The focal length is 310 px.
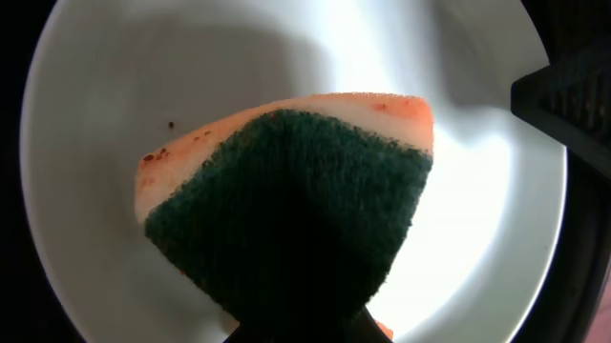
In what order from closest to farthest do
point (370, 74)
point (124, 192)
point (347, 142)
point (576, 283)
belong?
point (347, 142) < point (124, 192) < point (370, 74) < point (576, 283)

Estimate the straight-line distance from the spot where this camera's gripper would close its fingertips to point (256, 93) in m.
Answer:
0.07

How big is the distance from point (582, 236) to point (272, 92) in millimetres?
174

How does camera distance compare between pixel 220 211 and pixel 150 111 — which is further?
pixel 150 111

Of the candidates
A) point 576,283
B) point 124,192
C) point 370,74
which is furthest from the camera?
point 576,283

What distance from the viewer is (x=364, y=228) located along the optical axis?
6.1 cm

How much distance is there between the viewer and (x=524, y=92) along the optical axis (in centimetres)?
12.8

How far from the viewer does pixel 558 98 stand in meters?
0.11

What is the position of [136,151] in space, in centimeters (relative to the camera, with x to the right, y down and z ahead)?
(-5.5, -0.7, 9.8)

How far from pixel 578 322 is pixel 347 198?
0.589 feet

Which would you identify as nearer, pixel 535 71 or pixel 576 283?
pixel 535 71

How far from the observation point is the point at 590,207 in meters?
0.16

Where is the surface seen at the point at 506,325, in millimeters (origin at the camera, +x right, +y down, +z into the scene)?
(89, 69, 138)

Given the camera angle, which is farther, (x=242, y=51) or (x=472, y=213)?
(x=472, y=213)

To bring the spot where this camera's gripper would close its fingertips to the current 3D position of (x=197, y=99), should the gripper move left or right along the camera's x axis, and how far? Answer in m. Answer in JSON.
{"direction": "left", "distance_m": 0.037}

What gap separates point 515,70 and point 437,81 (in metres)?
0.03

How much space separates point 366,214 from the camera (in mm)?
60

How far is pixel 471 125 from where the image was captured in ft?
0.47

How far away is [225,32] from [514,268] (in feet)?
0.53

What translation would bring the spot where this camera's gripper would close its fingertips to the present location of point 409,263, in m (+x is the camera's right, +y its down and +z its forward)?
(0.045, 0.006, 0.039)

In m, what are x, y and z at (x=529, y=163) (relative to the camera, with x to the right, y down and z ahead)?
(0.105, -0.004, 0.145)

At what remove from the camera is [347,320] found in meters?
0.06

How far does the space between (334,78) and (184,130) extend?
0.06 metres

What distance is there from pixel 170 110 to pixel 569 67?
13.9cm

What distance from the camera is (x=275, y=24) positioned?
0.372ft

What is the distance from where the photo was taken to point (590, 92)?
0.344 ft

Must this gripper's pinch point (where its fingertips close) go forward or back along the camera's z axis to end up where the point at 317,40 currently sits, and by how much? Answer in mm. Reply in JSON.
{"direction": "forward", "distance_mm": 25}
